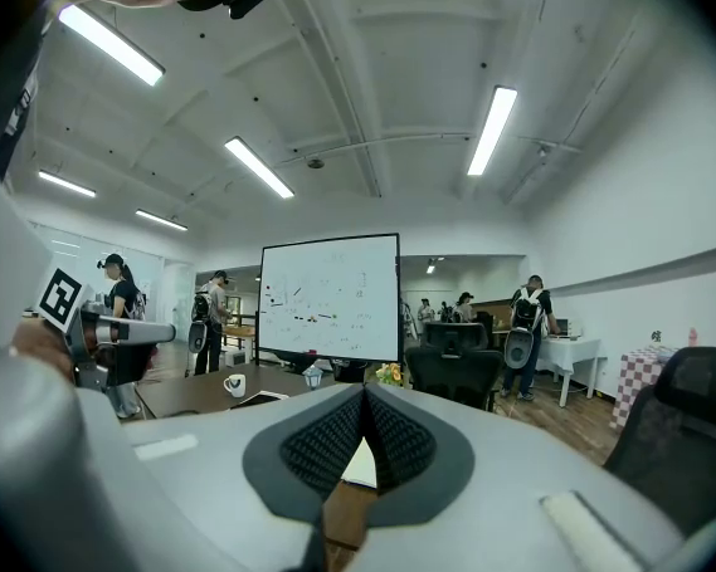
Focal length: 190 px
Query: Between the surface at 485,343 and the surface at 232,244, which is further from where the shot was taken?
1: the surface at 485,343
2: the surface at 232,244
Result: 2
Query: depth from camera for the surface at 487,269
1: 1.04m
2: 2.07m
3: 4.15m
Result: 3
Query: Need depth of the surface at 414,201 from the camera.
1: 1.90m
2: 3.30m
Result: 2
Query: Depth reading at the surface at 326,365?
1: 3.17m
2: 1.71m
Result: 1
